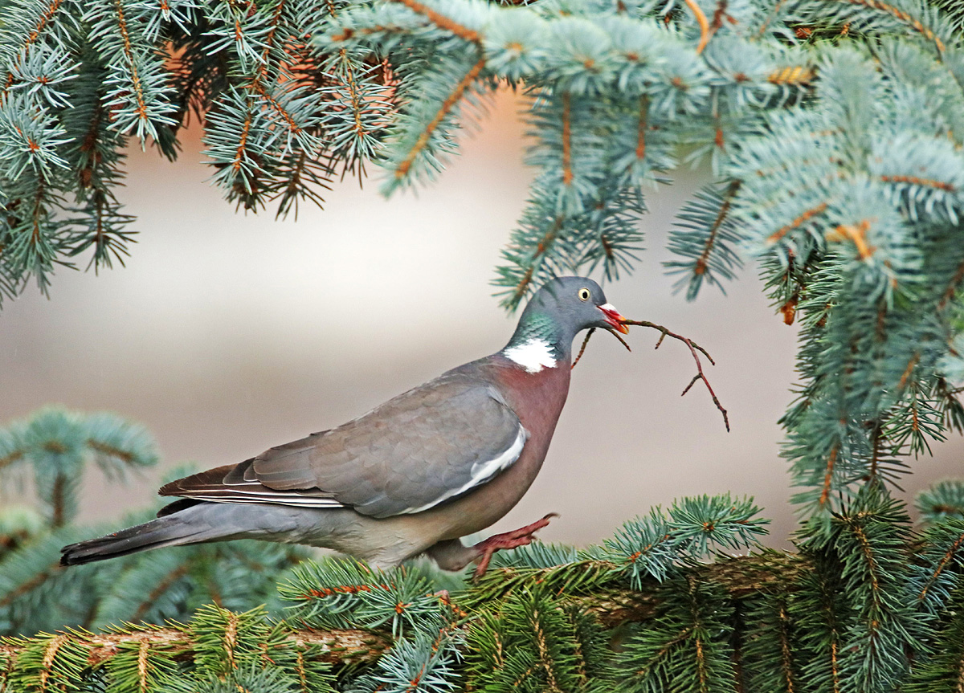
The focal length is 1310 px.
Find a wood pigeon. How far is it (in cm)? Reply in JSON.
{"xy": [400, 458], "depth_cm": 85.5}
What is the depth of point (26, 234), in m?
0.825
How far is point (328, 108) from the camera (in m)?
0.774
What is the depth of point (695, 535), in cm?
72.1
